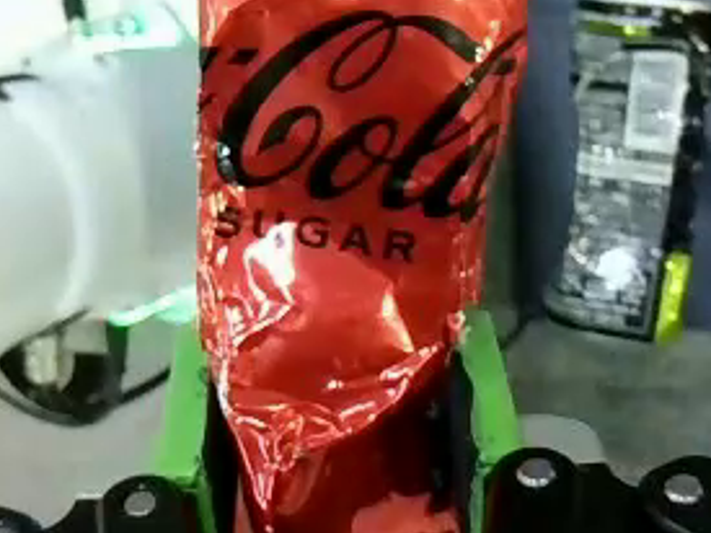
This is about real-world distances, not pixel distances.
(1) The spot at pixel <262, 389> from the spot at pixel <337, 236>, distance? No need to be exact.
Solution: 0.02 m
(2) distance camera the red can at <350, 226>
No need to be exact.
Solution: 0.13 m
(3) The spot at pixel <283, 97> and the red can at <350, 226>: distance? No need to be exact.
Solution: 0.02 m
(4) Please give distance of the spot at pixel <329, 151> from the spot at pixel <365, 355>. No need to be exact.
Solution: 0.03 m
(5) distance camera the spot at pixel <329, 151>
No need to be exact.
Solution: 0.12 m
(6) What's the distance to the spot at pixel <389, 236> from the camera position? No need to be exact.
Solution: 0.13 m
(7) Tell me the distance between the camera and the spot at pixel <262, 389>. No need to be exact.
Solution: 0.13 m
